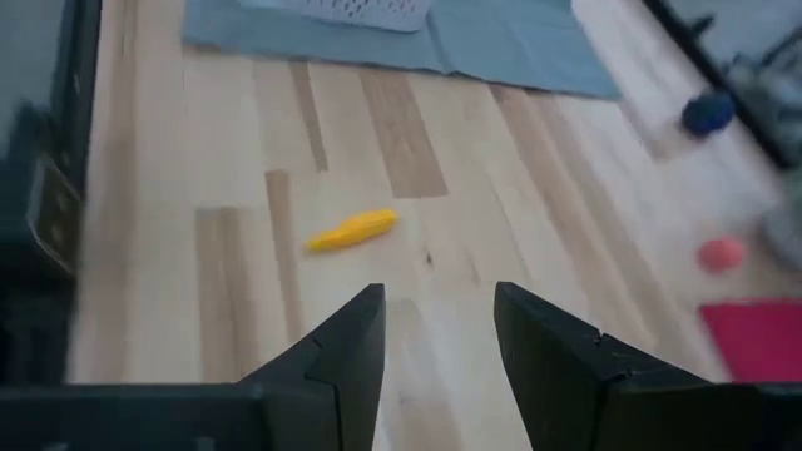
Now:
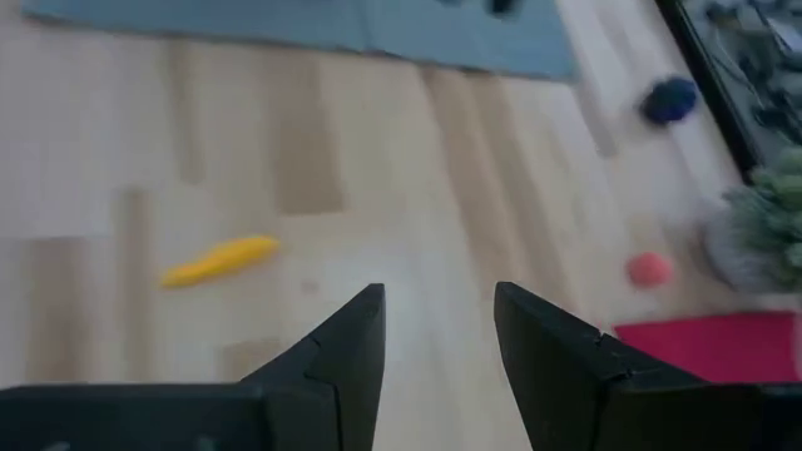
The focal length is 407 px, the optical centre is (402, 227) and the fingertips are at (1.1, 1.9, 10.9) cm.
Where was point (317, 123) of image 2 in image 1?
[415, 126]
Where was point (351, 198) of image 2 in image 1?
[452, 185]
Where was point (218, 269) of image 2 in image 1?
[353, 235]
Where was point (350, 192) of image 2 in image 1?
[450, 180]
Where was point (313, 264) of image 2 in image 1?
[426, 238]
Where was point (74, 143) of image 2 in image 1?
[228, 136]
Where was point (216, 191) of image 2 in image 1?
[341, 176]
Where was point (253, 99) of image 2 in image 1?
[362, 107]
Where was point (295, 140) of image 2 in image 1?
[399, 139]
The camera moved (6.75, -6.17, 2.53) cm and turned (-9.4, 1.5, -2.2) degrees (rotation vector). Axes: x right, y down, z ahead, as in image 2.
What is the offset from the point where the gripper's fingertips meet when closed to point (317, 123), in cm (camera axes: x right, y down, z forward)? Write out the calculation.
In image 1: (415, 126)
Lens distortion: small
Without the rotation = (415, 126) rotated by (9.4, -1.5, 2.2) degrees = (410, 52)
Disparity in x = 410 - 317 = 93 px
Pixels from centre = 410 - 402 = 8 px
Depth = (focal length · move right - pixels from centre · move ahead) / disparity = (407 · 6.75 - 8 · 2.53) / 93 = (2747.25 - 20.24) / 93 = 2727.01 / 93 = 29.3 cm
Right of the camera = (x - centre x) · depth / focal length = (317 - 402) · 29.3 / 407 = -6.1 cm
Down from the camera = (y - centre y) · depth / focal length = (123 - 227) · 29.3 / 407 = -7.5 cm
From the fingertips = (right, down, depth) - fingertips = (-6.1, -7.5, 29.3) - (1.1, 1.9, 10.9) = (-7.2, -9.4, 18.4) cm
Would the fingertips close on that exact spot? no
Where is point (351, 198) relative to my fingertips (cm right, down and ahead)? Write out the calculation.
In image 1: (452, 185)
Lens distortion: small
Without the rotation = (452, 185) rotated by (9.4, -1.5, 2.2) degrees = (445, 118)
Disparity in x = 445 - 351 = 94 px
Pixels from centre = 445 - 402 = 43 px
Depth = (focal length · move right - pixels from centre · move ahead) / disparity = (407 · 6.75 - 43 · 2.53) / 94 = (2747.25 - 108.79) / 94 = 2638.46 / 94 = 28.1 cm
Right of the camera = (x - centre x) · depth / focal length = (351 - 402) · 28.1 / 407 = -3.5 cm
Down from the camera = (y - centre y) · depth / focal length = (198 - 227) · 28.1 / 407 = -2.0 cm
From the fingertips = (right, down, depth) - fingertips = (-3.5, -2.0, 28.1) - (1.1, 1.9, 10.9) = (-4.6, -3.9, 17.2) cm
Would the fingertips close on that exact spot? no
